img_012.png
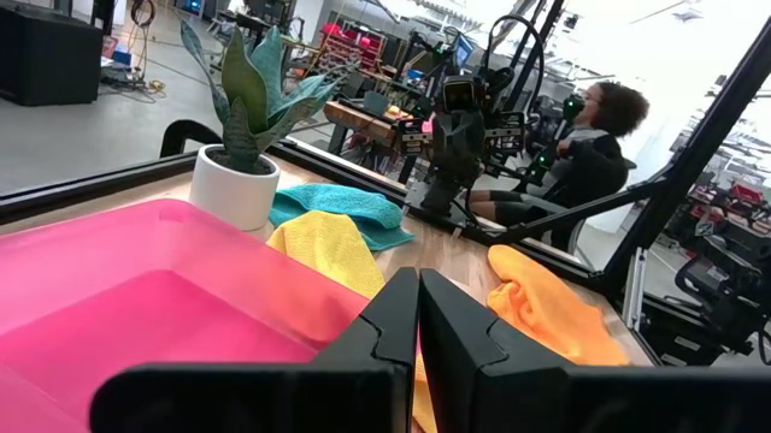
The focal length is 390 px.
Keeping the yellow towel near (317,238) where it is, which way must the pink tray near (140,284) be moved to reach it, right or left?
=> right
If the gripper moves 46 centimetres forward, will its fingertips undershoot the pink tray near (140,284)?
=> no
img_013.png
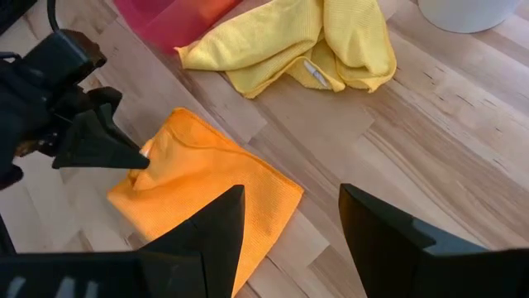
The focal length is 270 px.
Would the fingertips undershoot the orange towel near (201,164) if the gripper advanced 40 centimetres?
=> no
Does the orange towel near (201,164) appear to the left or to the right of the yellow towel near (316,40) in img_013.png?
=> left
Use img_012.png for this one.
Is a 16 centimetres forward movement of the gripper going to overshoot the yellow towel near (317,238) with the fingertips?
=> no
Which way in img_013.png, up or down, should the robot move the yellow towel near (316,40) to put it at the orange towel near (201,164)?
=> down
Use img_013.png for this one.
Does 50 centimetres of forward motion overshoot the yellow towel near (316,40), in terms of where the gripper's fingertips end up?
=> yes
